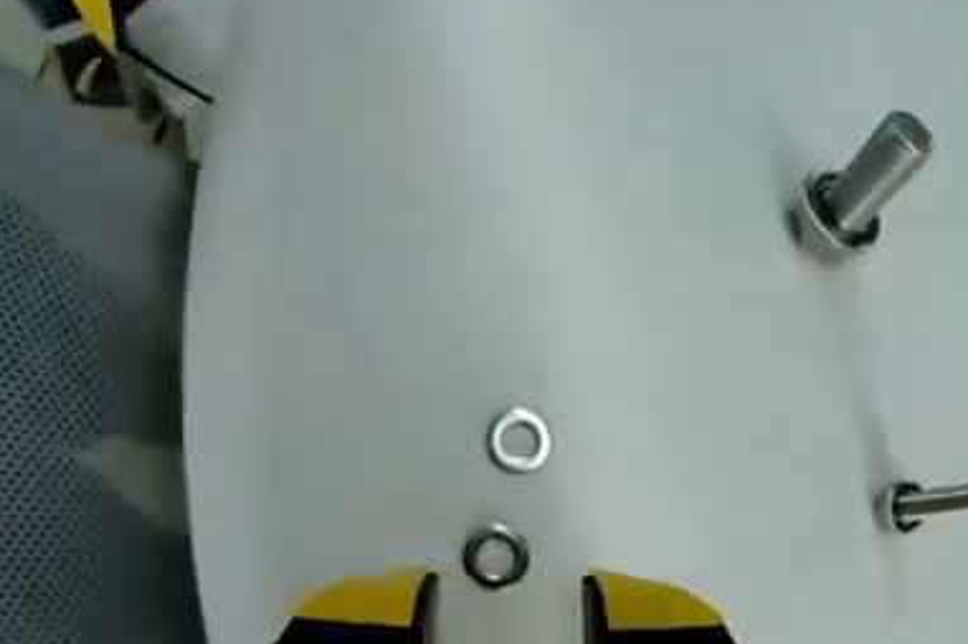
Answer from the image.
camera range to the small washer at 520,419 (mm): 160
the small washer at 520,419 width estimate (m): 0.019
